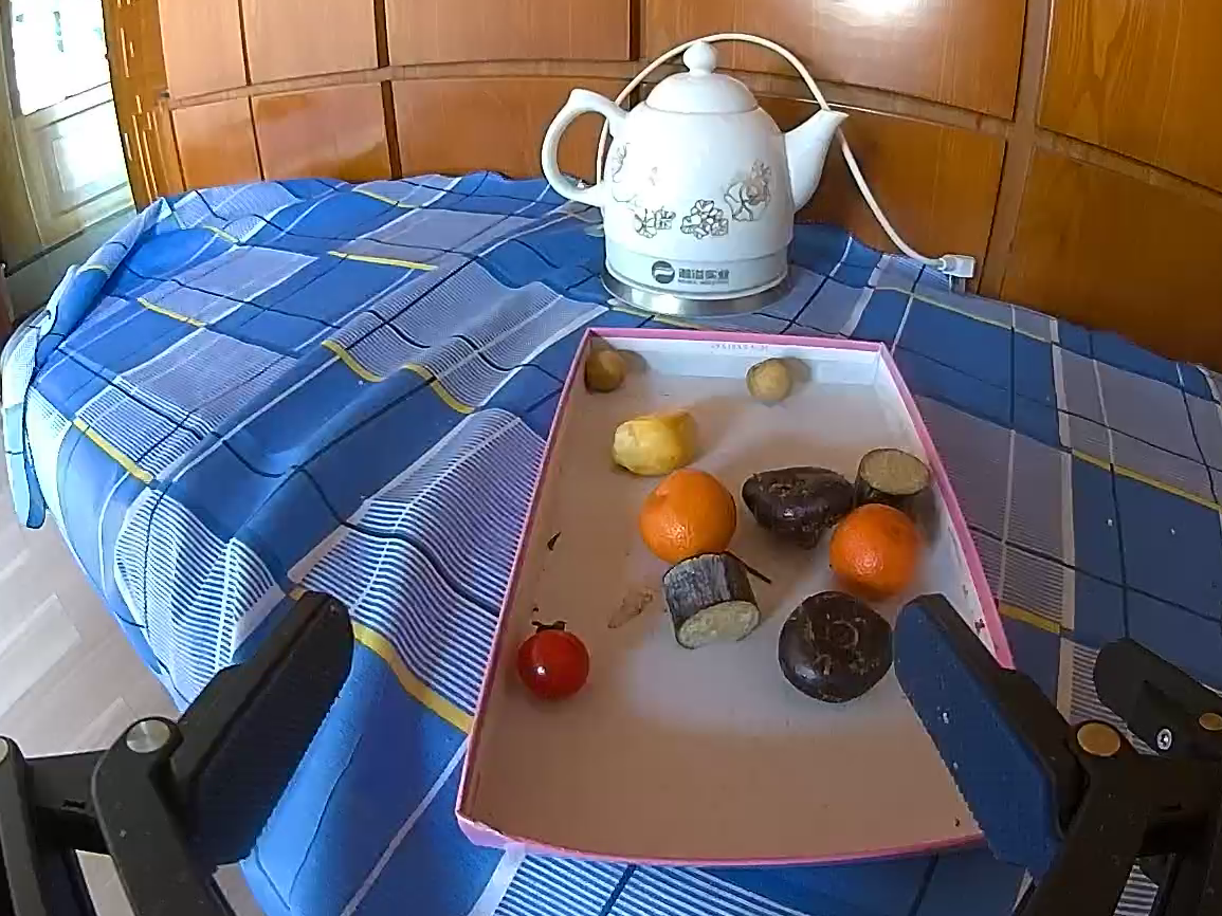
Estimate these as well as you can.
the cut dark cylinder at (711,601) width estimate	32 millimeters
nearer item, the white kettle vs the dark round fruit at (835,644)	the dark round fruit
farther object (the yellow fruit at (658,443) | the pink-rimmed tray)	the yellow fruit
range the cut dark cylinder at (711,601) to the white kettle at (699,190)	305 millimeters
